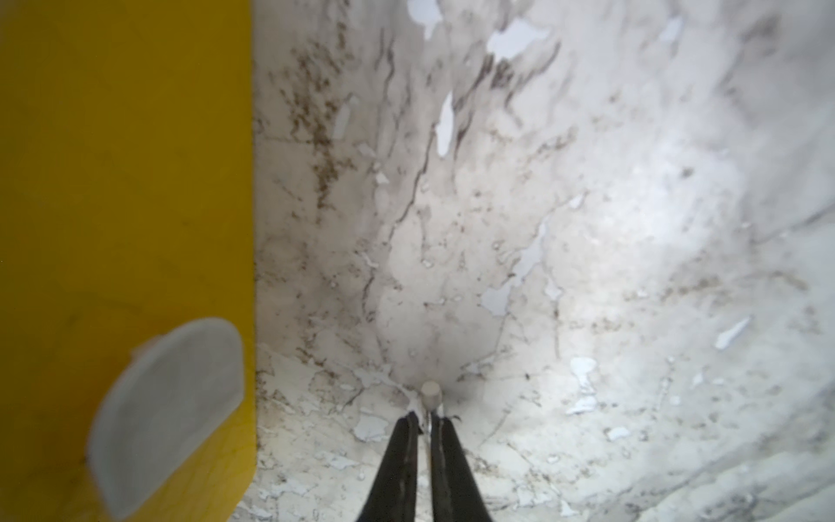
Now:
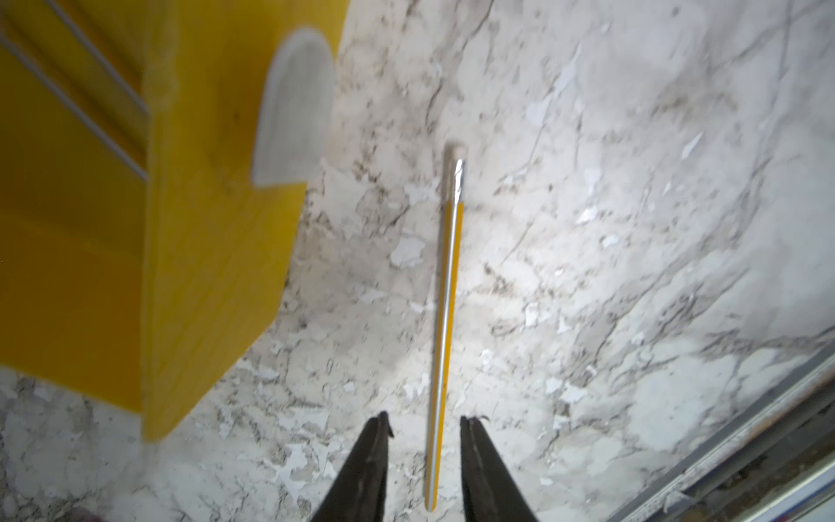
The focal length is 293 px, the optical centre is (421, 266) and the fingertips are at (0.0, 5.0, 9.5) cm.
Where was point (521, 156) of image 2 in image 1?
[484, 344]
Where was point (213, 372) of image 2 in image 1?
out of view
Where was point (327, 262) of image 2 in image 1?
[292, 432]
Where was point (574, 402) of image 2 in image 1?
out of view
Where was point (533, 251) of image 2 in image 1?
[516, 437]
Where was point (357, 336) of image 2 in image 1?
[336, 493]
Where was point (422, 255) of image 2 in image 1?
[386, 432]
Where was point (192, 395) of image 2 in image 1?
out of view
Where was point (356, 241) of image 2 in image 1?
[316, 416]
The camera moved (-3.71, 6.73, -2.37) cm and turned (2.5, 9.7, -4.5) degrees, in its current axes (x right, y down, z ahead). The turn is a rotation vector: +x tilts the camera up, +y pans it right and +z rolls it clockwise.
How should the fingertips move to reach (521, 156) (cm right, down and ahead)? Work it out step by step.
In image 1: (484, 344)
Lens distortion: small
Corrected for the turn = (484, 344) rotated by (-2.5, -9.7, 4.5) degrees = (427, 359)
Disparity in y = 359 − 156 = 203 px
Pixels from centre = 359 − 266 = 93 px
Depth = (focal length × move down − pixels from centre × move ahead) / disparity = (293 × 6.73 − 93 × (-2.37)) / 203 = (1971.89 − (-220.41)) / 203 = 2192.3 / 203 = 10.8 cm
Right of the camera ≈ 3.7 cm
Down from the camera ≈ -3.8 cm
From the fingertips = (right, down, depth) − fingertips = (3.7, -3.8, 10.8) − (0.0, 5.0, 9.5) = (3.7, -8.8, 1.3) cm
If I closed now, would that point be between the fingertips? no
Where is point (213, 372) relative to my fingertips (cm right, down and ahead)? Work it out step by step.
In image 1: out of view, so can't triangulate
Depth ≈ 9.9 cm
Right of the camera ≈ -7.1 cm
Down from the camera ≈ 3.4 cm
From the fingertips = (right, down, depth) − fingertips = (-7.1, 3.4, 9.9) − (0.0, 5.0, 9.5) = (-7.1, -1.6, 0.4) cm
If I closed now, would that point be between the fingertips? no
